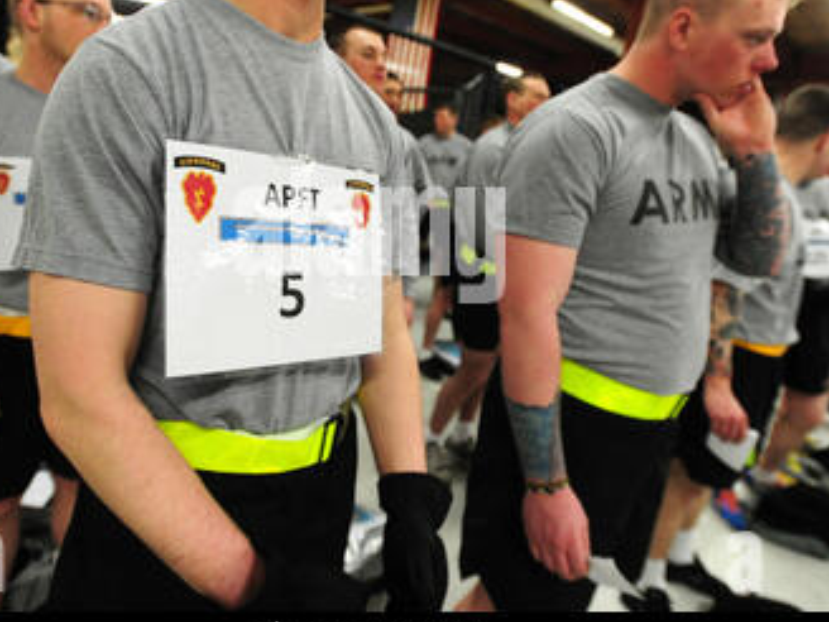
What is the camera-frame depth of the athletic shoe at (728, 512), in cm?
248.6
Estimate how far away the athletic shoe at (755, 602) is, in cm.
183.4
